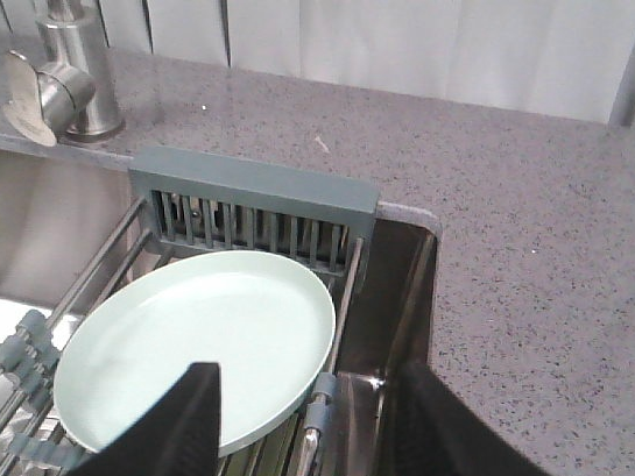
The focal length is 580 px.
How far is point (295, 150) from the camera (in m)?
0.482
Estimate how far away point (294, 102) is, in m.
0.538
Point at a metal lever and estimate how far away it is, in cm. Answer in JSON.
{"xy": [50, 93], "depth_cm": 41.0}
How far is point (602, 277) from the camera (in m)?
0.382
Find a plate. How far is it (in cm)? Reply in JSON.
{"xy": [252, 313], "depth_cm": 41.0}
